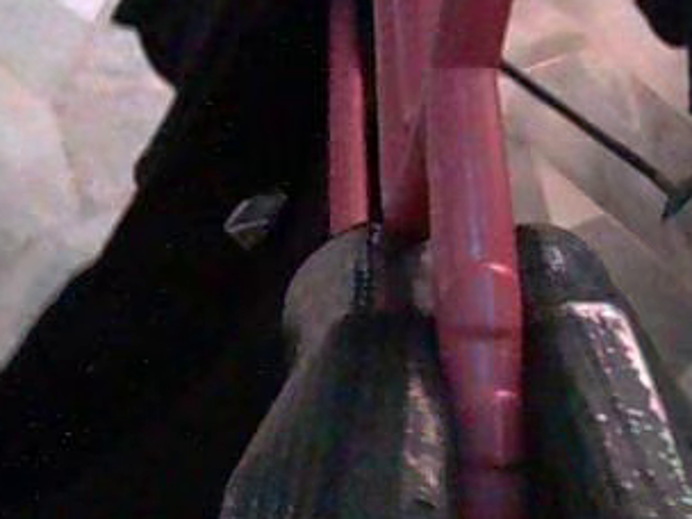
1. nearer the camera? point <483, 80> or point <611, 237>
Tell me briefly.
The closer one is point <483, 80>.
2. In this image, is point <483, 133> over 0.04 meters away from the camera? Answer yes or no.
yes
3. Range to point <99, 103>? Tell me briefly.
Roughly 0.999 meters.
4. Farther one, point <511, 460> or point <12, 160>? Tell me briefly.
Point <12, 160>, I'd say.
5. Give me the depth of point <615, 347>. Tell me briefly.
Point <615, 347> sits about 0.065 meters away.
